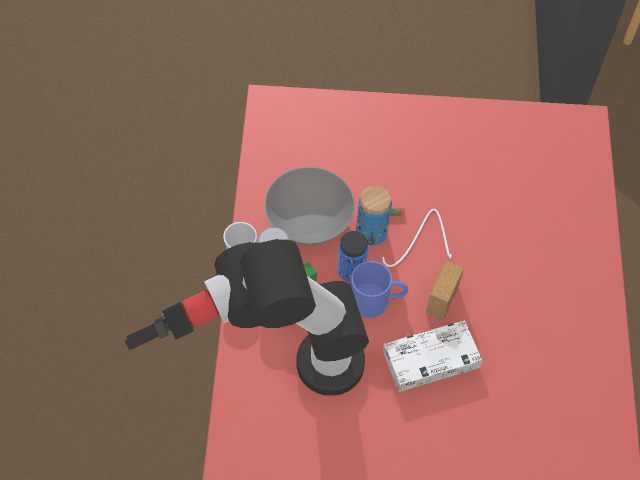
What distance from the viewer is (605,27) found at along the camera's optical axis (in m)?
3.038

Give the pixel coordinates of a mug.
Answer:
(374, 288)

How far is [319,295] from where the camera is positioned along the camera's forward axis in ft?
6.223

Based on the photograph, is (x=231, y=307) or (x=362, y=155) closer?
(x=231, y=307)

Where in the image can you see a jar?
[374, 214]

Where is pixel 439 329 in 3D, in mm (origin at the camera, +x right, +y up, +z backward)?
(241, -180, -2207)

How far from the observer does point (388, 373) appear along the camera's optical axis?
219.6cm

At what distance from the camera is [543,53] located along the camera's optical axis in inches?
137.46

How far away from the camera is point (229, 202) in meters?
3.279

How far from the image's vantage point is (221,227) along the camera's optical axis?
3.235 metres

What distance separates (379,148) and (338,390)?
608mm

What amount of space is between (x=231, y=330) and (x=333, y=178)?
403 mm

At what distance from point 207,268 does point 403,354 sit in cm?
111.1

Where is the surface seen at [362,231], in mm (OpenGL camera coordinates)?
(89, 18, -2305)

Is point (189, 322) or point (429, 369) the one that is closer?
point (189, 322)

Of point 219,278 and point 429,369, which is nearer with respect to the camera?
point 219,278

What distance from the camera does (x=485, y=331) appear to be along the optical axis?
2.248 metres

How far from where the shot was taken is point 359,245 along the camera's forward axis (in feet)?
7.241

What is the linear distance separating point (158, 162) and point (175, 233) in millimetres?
261
